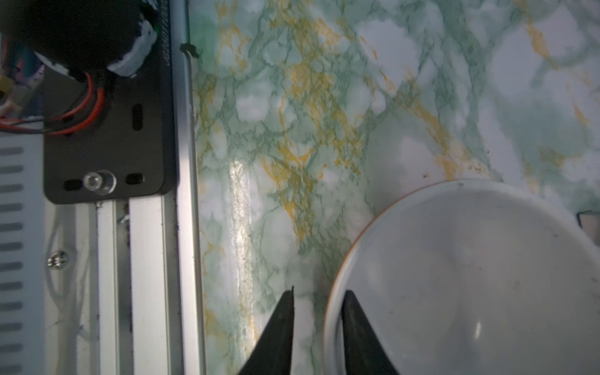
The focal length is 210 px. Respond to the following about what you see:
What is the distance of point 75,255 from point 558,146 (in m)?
0.324

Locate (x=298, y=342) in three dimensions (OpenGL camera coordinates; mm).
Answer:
(-8, -93, -131)

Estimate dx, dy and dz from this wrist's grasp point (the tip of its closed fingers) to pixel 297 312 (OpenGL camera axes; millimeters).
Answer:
(-9, -26, -37)

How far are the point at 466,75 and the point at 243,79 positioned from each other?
15.9cm

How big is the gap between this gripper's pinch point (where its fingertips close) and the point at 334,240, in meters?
0.046

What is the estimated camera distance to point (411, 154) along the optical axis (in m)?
0.143

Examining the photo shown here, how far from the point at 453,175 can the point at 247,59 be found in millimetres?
160

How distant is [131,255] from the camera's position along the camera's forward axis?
13.0cm

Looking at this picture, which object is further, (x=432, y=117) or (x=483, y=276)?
(x=432, y=117)

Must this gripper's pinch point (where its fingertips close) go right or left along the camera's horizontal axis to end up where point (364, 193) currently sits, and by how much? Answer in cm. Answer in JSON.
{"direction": "right", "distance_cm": 3.5}

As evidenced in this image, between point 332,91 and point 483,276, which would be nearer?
point 483,276

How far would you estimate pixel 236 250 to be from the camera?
134 millimetres

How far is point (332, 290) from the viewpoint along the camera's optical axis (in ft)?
0.275

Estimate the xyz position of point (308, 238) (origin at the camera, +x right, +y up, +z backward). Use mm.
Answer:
(-2, -33, -136)

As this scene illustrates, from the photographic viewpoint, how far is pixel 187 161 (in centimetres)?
13.6

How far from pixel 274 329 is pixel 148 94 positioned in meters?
0.142

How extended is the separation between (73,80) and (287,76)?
12.7 cm

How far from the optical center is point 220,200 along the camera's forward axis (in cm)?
13.6

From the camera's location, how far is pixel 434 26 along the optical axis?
0.504 ft

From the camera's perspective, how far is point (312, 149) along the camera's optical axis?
141 mm

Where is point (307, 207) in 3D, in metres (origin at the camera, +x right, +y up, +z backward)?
(-0.002, -0.014, -0.137)

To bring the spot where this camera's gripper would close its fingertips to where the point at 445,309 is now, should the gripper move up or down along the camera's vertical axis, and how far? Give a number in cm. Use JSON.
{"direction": "down", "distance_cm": 1.8}

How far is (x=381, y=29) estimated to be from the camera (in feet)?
0.499

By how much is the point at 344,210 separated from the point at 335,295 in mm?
62
